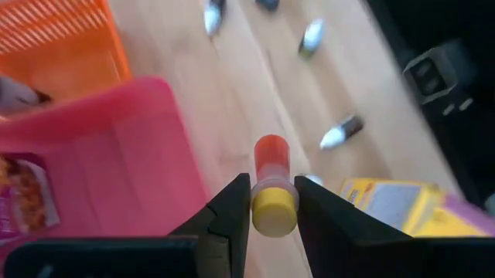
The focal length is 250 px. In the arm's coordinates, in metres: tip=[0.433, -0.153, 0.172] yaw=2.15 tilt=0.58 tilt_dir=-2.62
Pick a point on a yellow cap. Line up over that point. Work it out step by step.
Yellow cap: pixel (274, 214)
Where the gripper would land: (272, 184)
Gap right in the image ≈ -0.002 m
Gap up in the image ≈ -0.011 m
Image right, in the arm's axes = (cos(yaw), sin(yaw)) = (cos(2.15), sin(2.15)) = (-0.547, 0.837)
Image up, in the arm's axes = (-sin(yaw), cos(yaw)) = (-0.837, -0.547)
Move = gap right × image right + gap up × image up = -0.002 × (-0.547, 0.837) + (-0.011) × (-0.837, -0.547) = (0.010, 0.004) m
Goal = tip + move = (0.433, -0.153) + (0.010, 0.004) = (0.443, -0.149) m
Length of the move = √(0.010² + 0.004²) = 0.011 m
Lined up before moving (within 0.02 m)? 0.011 < 0.02, so yes
